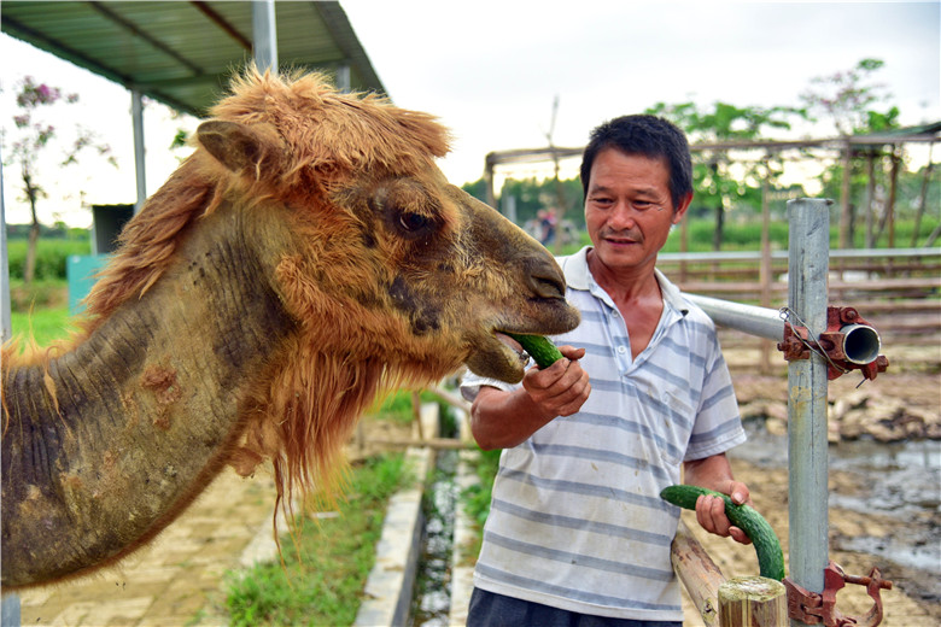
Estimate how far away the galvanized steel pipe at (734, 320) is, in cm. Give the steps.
Edges: (685, 297), (781, 316)
Physical span: about 29.5 cm
Span in pixels = sqrt((781 - 685)^2 + (316 - 297)^2) = 98 px
Focal length: about 700 px
Distance from the camera = focal length * physical span / span in pixels = 700 * 29.5 / 98 = 210.7 cm
